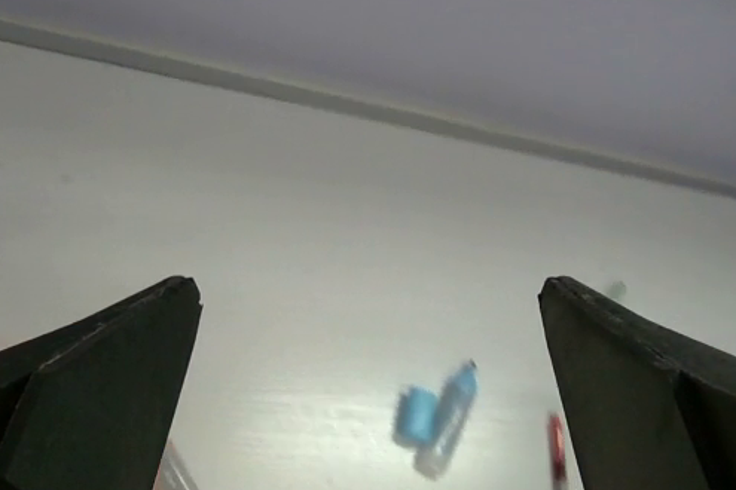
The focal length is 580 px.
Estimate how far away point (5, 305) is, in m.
0.412
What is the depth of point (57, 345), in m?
0.097
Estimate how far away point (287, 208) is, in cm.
53.7
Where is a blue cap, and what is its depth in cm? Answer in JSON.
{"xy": [418, 404], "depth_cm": 46.8}
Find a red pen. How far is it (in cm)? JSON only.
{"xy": [556, 437], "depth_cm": 50.9}
